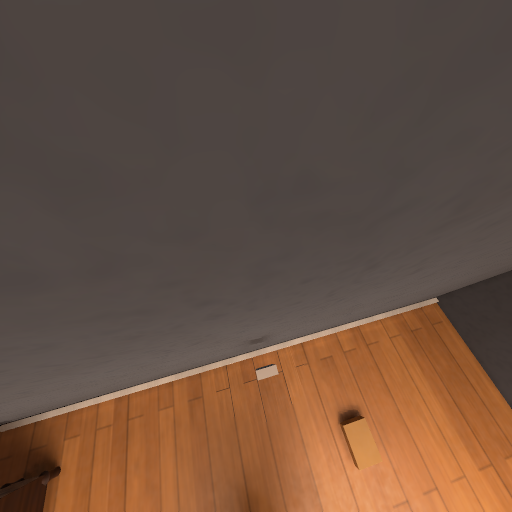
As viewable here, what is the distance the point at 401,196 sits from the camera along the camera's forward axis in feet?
0.620

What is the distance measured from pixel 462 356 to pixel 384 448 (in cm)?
129.7

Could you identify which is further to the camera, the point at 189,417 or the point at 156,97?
the point at 189,417

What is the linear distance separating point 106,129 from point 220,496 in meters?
2.561

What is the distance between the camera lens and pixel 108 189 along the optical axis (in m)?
0.106

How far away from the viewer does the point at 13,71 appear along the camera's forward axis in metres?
0.063

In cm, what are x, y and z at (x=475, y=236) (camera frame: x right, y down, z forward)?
(44.0, -3.9, 39.2)

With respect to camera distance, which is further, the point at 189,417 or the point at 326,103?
the point at 189,417

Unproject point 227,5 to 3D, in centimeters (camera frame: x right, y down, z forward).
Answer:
(-0.9, -8.0, 6.3)

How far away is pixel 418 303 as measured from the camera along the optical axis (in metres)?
2.283

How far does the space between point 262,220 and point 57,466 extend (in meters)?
2.959

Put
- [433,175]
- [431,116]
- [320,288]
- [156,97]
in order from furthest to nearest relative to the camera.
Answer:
[320,288] → [433,175] → [431,116] → [156,97]

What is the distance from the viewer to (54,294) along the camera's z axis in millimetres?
180

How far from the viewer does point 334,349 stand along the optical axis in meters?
2.133

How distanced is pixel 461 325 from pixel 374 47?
316.3cm

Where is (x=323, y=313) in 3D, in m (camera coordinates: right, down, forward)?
(0.294, 0.250, 0.850)

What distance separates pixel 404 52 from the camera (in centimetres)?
8.6

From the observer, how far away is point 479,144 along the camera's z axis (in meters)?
0.153

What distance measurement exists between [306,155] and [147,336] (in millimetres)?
442

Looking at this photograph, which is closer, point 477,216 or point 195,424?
point 477,216

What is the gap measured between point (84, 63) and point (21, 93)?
0.025 m

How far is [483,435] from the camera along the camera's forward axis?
1798mm

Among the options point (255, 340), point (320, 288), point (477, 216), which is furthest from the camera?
point (255, 340)
